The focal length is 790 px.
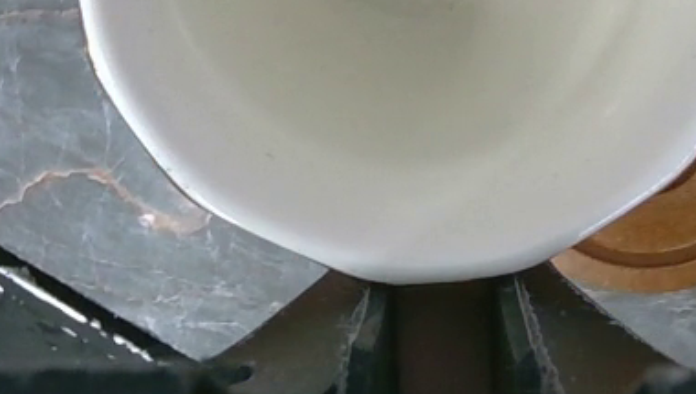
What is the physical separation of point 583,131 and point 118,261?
25.5 cm

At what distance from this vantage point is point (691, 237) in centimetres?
25.3

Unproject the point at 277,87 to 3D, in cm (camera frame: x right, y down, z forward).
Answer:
(-0.9, -1.5, 10.7)

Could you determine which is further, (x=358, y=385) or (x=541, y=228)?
(x=541, y=228)

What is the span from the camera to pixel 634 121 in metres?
0.096

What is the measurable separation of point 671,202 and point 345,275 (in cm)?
18.1

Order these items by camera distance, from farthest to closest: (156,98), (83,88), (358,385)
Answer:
(83,88) > (156,98) > (358,385)

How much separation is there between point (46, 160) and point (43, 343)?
0.077 metres

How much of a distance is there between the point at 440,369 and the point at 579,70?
0.044 m

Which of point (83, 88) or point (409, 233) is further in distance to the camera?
point (83, 88)

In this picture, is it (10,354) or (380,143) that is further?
(10,354)

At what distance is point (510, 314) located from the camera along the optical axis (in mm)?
93

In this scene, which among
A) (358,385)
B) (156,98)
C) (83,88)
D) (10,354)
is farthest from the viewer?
(10,354)

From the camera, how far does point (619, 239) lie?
0.261 m

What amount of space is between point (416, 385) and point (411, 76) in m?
0.043

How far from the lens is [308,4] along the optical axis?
0.118m

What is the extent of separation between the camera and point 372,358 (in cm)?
8.2

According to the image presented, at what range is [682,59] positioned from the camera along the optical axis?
0.093 m

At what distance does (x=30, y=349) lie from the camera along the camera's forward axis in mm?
344

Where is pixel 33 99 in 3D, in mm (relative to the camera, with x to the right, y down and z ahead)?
(-116, -37, 312)

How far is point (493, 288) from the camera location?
103 millimetres

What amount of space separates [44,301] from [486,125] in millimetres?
272

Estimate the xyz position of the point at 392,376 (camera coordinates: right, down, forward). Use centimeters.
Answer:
(0.5, 2.0, 8.9)
